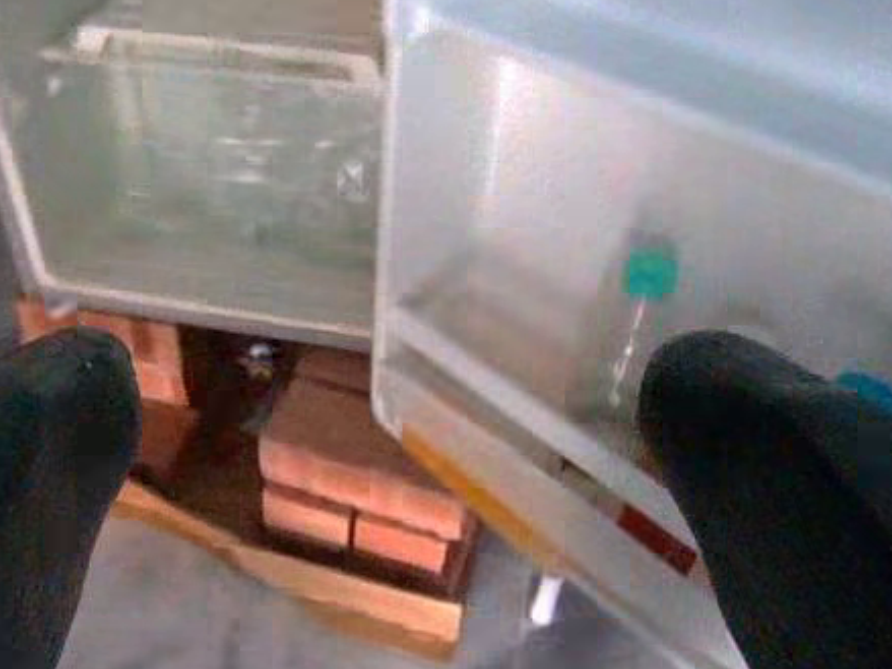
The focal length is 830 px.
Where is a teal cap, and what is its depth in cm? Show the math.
Pixel: (651, 273)
Edge pixels: (624, 274), (677, 274)
Size in pixels = 677 - 624 = 53 px
Physical size ≈ 2.8 cm
Depth = focal length * physical size / size in pixels = 830 * 2.8 / 53 = 43.8 cm
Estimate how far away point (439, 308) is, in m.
0.61
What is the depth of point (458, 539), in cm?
78.2
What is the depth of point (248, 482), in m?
0.91
